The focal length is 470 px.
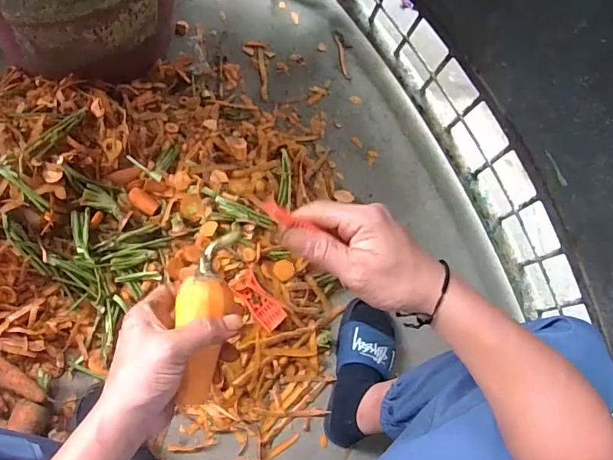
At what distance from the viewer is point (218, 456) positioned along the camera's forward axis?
0.734m

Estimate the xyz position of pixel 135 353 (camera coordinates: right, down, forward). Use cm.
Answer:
(-12.5, 9.0, 32.2)

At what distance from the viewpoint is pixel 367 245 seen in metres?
0.360

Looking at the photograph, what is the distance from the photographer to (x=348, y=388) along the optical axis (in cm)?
75.0

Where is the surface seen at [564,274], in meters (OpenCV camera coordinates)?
(0.628, 0.082, 1.012)

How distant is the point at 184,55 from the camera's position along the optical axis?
903 millimetres

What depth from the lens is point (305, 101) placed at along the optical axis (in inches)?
37.55

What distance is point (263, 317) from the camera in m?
0.765

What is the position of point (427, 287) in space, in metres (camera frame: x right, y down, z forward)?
(0.094, 0.042, 0.355)

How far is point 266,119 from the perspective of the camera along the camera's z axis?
924 mm

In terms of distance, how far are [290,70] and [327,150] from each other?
0.199 meters

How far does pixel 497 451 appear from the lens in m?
0.396

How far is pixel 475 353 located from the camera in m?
0.361
